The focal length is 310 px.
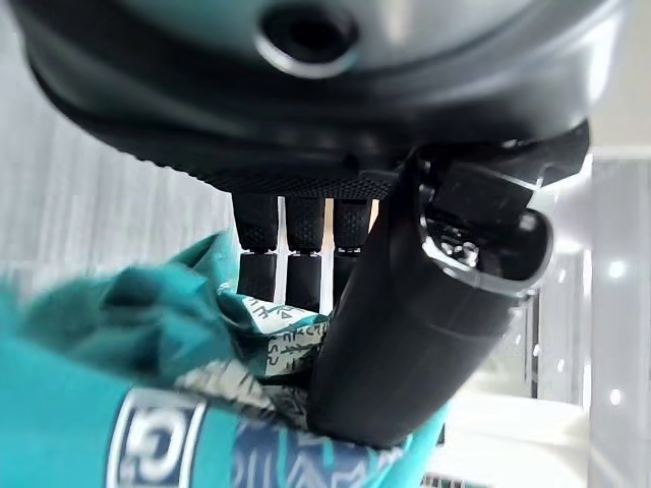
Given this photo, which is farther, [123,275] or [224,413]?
[123,275]

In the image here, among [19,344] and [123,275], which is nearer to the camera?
[19,344]

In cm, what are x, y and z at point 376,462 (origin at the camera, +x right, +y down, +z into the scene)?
(0.9, 5.1, 7.6)

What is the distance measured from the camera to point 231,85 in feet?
0.163

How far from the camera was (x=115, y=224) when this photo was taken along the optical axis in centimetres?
75.3

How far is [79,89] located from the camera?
0.051 m

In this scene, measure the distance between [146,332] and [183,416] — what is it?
0.037 meters

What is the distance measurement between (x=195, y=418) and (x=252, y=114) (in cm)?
7.1

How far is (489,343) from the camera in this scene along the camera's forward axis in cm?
6.6

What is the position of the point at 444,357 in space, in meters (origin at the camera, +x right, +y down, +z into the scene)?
(0.022, 0.021, 0.065)

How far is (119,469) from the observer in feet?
0.231

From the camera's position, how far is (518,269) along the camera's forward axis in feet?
0.213

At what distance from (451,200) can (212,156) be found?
5.3 cm

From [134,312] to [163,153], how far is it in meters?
0.063

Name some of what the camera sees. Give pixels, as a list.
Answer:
- teal cloth (131, 337)

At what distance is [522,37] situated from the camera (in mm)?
42

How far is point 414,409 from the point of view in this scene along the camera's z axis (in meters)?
0.073

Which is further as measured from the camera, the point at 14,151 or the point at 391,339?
the point at 14,151
